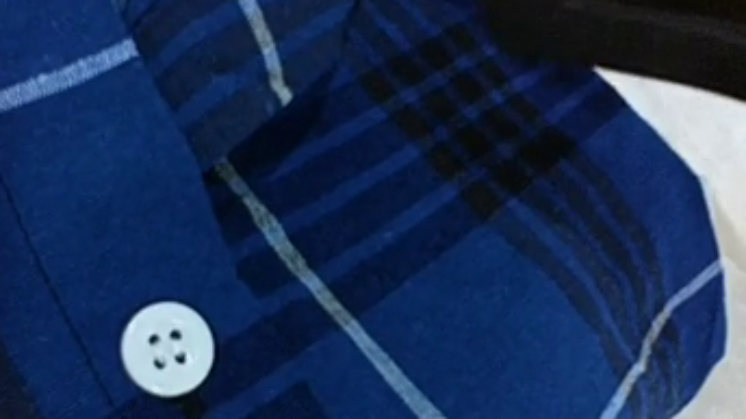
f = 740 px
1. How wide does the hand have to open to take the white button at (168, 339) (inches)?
0.5in.
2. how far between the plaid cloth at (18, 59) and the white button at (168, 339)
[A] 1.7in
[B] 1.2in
[A]
